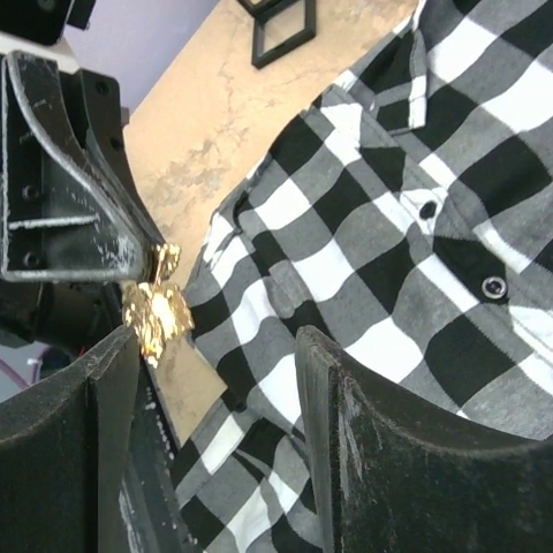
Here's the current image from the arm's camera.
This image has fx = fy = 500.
how much do we shift the wrist sideways to center the fingers on the garment near (457, 224)
A) right: 13.7cm B) left: 13.7cm
Answer:
A
How far forward, along the gripper's axis, is the garment near (457, 224) from the tips of the jaws?
A) 12.4cm B) 8.3cm C) 27.5cm D) 18.5cm
Answer:
A
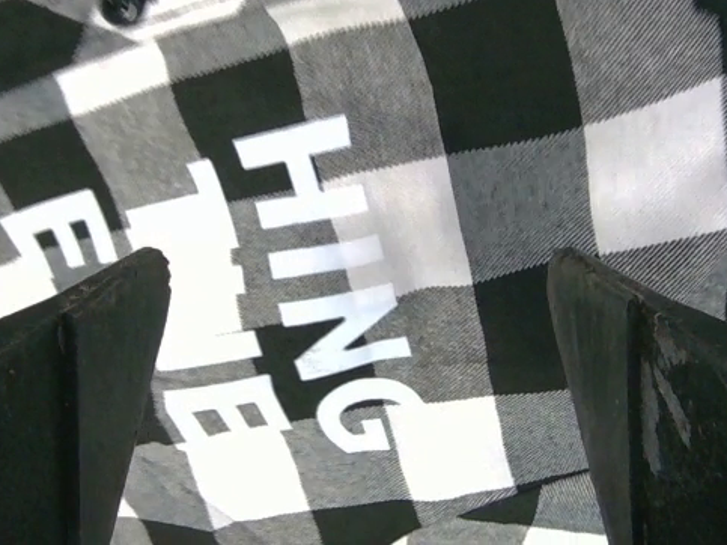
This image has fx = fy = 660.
how much do we shift the wrist sideways to center the fingers on the black button near (124, 2)
A) right: 6.5cm B) left: 6.5cm
Answer:
B
How far forward, along the gripper's axis, is the black button near (124, 2) from the tips of the jaws?
A) 5.1cm B) 7.3cm
Answer:
B
